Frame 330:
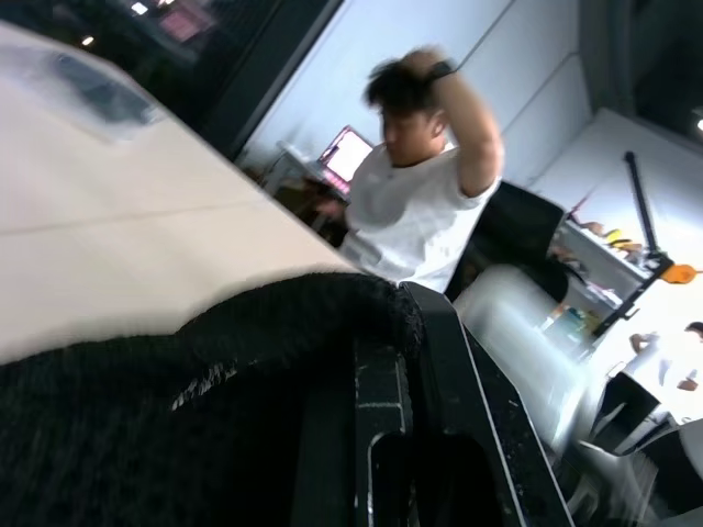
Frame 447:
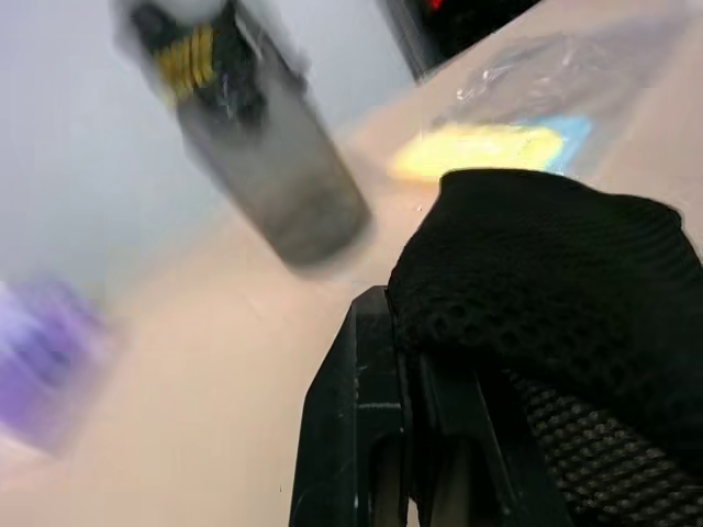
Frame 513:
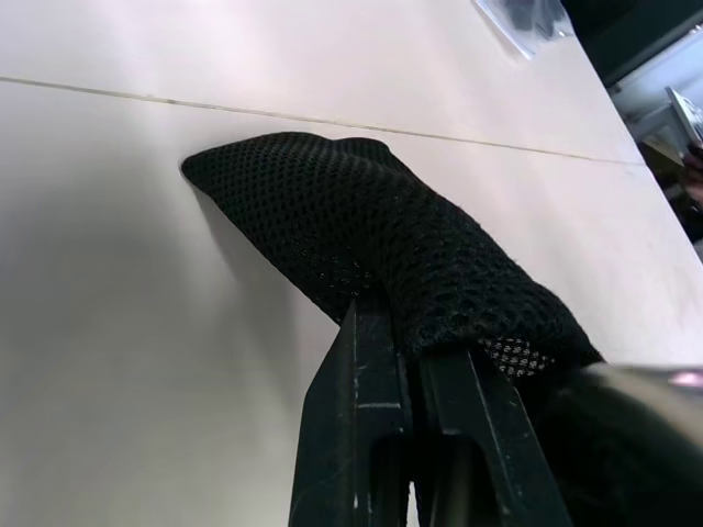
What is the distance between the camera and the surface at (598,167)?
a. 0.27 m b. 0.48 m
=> b
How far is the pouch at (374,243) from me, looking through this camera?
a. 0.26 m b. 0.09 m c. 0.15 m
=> b
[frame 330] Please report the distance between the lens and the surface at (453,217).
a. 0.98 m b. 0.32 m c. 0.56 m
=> a
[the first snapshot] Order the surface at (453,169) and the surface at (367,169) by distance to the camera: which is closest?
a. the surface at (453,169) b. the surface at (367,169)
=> a
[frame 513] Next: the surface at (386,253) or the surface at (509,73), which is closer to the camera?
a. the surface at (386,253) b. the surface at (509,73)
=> a
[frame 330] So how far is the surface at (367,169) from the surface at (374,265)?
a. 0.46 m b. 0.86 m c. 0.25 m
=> c
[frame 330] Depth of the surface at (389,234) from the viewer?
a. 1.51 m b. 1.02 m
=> b
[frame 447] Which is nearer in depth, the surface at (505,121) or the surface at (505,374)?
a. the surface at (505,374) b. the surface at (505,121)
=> a
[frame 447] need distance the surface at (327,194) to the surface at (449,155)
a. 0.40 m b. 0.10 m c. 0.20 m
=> b
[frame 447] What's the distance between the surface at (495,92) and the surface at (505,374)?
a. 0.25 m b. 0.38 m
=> b
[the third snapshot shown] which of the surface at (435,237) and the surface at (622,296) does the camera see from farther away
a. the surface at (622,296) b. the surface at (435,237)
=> a
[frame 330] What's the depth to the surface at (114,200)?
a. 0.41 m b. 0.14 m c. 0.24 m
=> a
